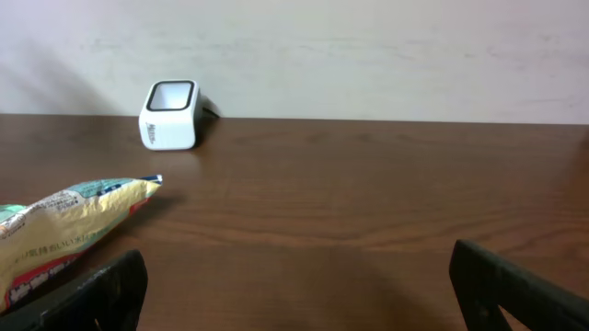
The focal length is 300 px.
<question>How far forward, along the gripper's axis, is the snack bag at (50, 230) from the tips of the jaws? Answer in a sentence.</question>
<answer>Along the gripper's pointing direction, the snack bag at (50, 230) lies ahead of the fingertips by 5.1 in.</answer>
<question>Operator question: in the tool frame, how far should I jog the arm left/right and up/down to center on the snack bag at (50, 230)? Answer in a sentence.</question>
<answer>Aligning the claw with the snack bag at (50, 230) in the tool frame takes 8.0 in left and 3.2 in down.</answer>
